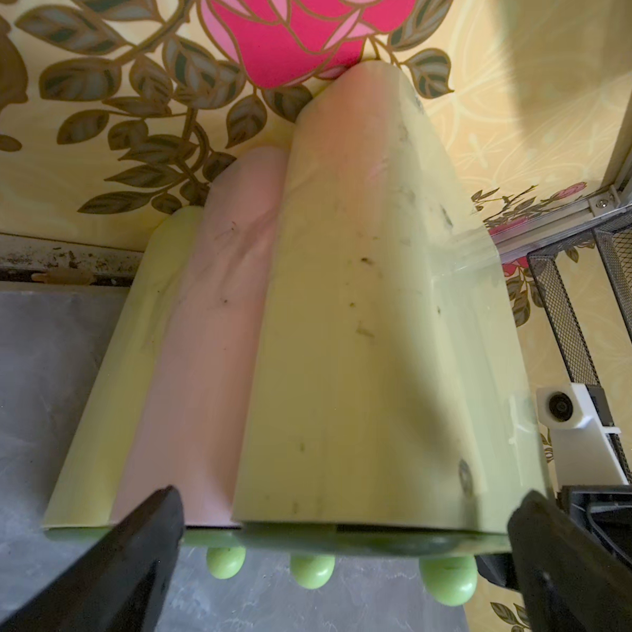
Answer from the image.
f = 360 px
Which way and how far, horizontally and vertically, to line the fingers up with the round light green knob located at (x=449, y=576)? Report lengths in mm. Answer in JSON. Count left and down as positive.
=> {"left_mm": -43, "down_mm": 66}
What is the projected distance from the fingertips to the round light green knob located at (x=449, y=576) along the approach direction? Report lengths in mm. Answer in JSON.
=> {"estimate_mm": 20}
